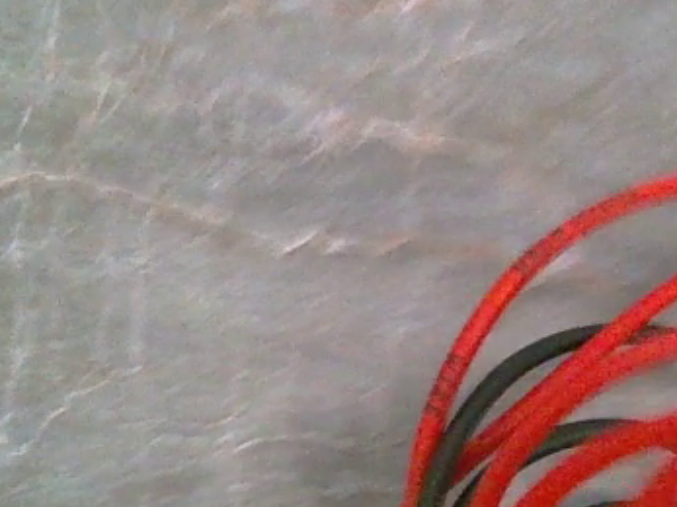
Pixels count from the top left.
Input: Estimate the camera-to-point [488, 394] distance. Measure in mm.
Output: 100 mm
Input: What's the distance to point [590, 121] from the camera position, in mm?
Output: 131 mm
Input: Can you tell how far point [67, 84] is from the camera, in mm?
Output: 138 mm
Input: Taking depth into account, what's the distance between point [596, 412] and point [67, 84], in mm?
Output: 104 mm
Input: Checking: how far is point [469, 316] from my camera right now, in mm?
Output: 124 mm
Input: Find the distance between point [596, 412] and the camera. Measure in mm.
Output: 118 mm
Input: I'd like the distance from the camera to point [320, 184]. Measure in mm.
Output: 131 mm
